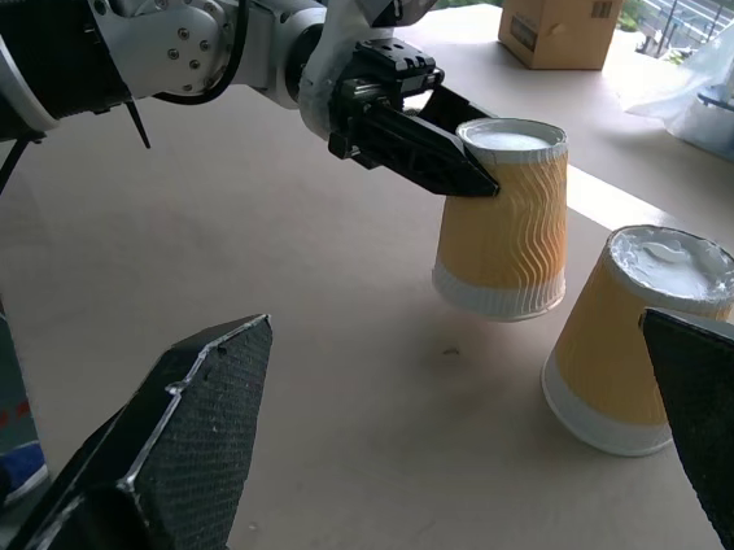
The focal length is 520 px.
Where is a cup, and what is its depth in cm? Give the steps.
Pixel: (499, 260)
Endpoints: (492, 318), (526, 120)
Span in the image = sqrt((526 - 492)^2 + (318 - 120)^2) = 201 px
True span: about 10.0 cm
Distance = focal length * true span / span in the image = 520 * 10.0 / 201 = 25.9 cm
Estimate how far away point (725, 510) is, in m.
0.074
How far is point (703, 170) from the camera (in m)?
0.443
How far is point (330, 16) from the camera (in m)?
0.253
